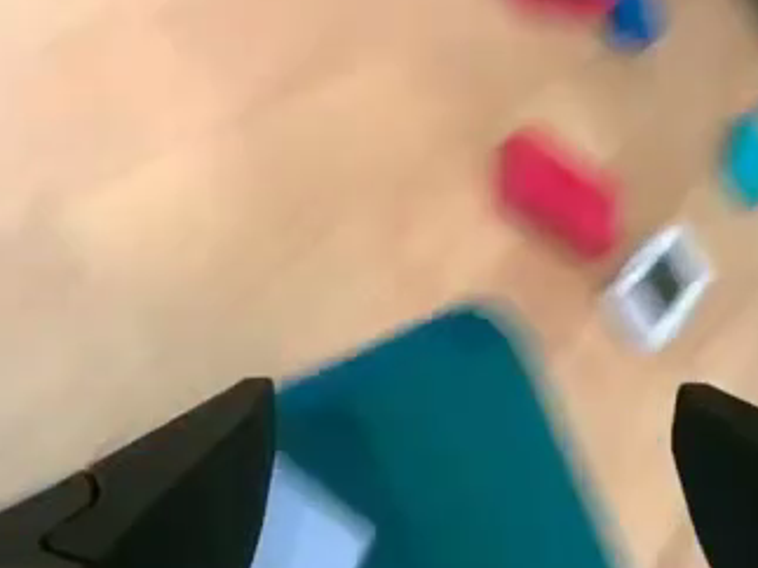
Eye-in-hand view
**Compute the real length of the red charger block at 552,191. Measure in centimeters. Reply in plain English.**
The span of the red charger block at 552,191 along its longest direction is 6.4 cm.

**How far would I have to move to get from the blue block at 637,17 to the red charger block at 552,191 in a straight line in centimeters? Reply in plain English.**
distance from the blue block at 637,17 to the red charger block at 552,191 is roughly 16.5 cm

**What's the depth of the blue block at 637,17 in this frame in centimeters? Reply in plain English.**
The z-distance from the camera to the blue block at 637,17 is 42.9 cm.

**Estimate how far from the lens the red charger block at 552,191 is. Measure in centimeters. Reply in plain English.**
The red charger block at 552,191 lies at roughly 32.8 cm from the camera.

